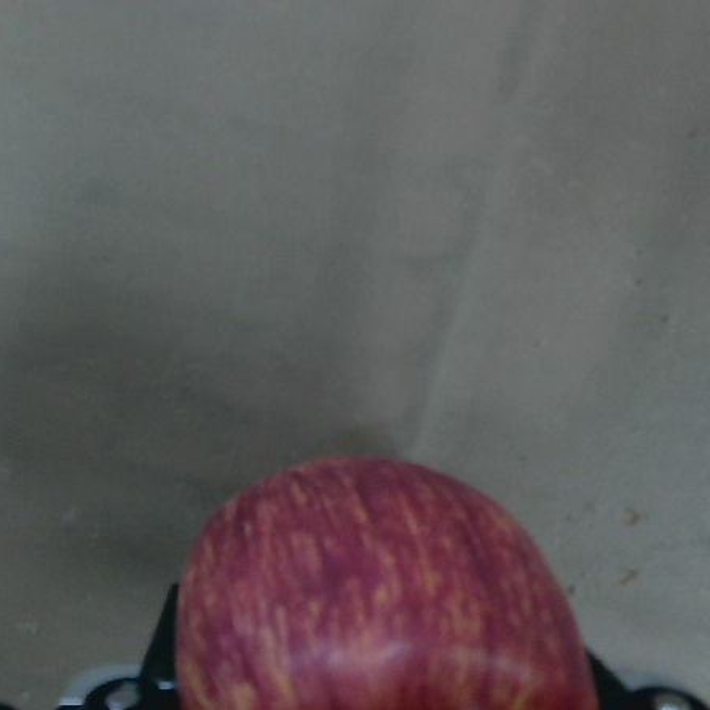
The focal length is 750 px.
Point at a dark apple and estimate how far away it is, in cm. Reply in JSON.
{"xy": [374, 618], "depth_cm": 10.8}
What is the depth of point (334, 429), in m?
0.164
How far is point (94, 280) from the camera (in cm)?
15.9
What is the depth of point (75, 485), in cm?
16.9
